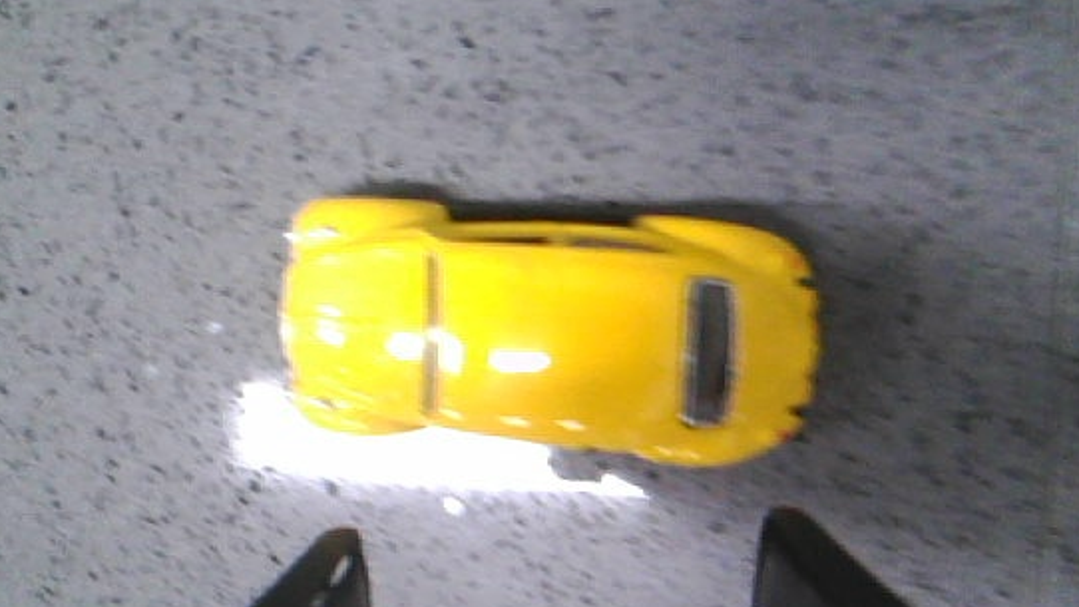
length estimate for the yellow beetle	103 millimetres
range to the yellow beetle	170 millimetres
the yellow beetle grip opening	40 millimetres
